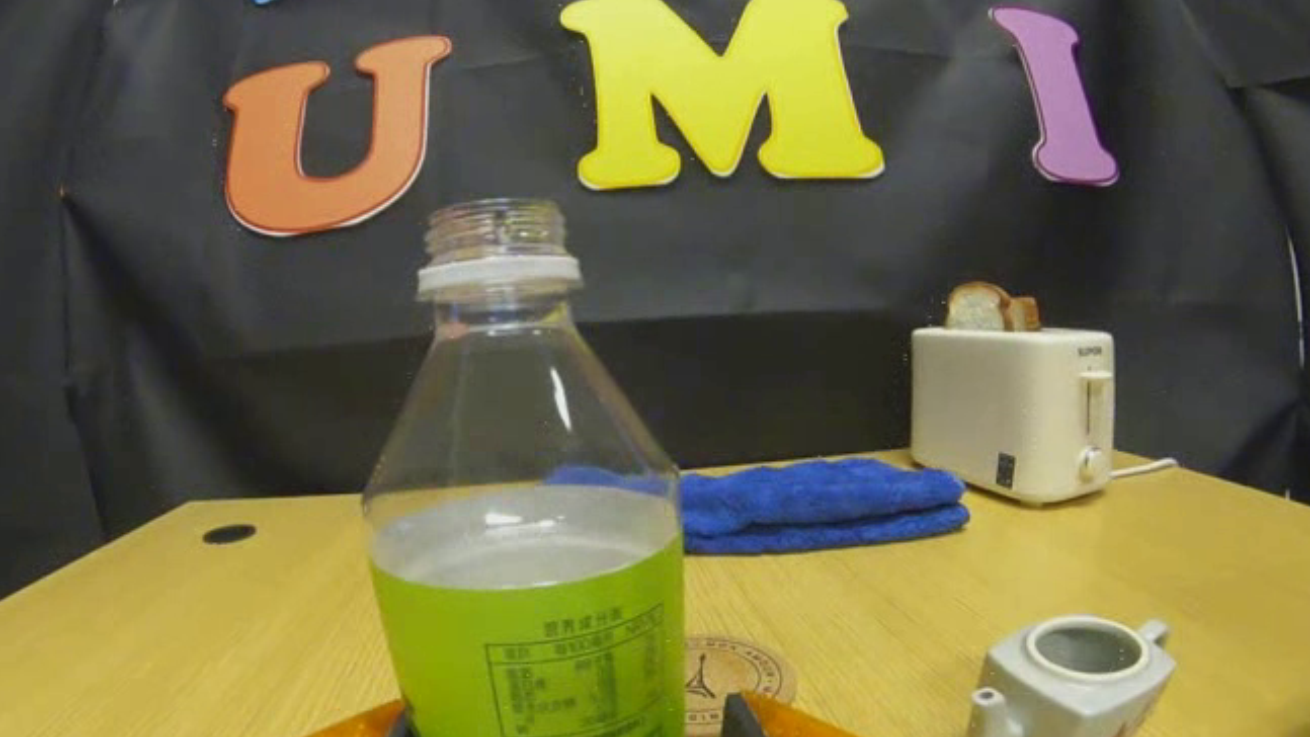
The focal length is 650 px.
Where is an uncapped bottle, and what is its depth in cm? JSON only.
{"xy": [533, 596], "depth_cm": 10.5}
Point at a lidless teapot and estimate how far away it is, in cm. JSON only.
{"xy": [1066, 703], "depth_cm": 12.7}
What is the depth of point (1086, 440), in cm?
39.2
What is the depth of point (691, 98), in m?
0.585
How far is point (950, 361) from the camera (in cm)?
50.6
